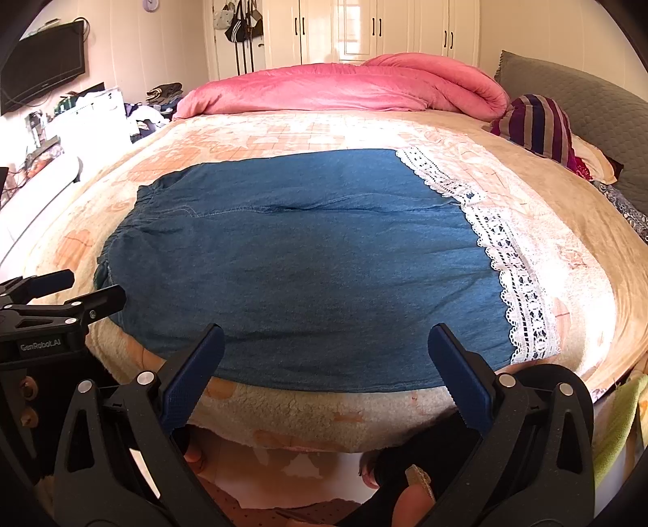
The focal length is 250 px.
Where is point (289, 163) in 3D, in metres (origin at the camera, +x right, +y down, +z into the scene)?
(-0.054, -0.154, 0.382)

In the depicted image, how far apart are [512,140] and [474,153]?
522 millimetres

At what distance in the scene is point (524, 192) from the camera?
35.0 cm

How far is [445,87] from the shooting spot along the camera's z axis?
89.1 centimetres

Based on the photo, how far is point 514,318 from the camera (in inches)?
6.49

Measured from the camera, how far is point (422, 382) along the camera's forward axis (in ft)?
0.490

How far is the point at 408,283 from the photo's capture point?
20.2 cm

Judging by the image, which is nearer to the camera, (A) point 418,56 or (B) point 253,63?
(A) point 418,56

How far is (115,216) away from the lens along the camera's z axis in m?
0.310

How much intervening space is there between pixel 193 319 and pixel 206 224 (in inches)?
4.75

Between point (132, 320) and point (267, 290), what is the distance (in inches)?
5.31

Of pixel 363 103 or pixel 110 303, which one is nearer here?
pixel 110 303

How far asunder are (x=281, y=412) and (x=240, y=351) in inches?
2.15

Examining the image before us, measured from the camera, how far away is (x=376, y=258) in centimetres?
22.4

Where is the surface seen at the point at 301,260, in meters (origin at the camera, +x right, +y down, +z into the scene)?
(-0.020, 0.001, 0.225)

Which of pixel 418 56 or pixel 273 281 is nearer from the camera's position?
pixel 273 281

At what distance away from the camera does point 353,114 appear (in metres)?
0.722

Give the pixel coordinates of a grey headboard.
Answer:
(582,108)

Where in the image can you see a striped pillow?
(539, 125)
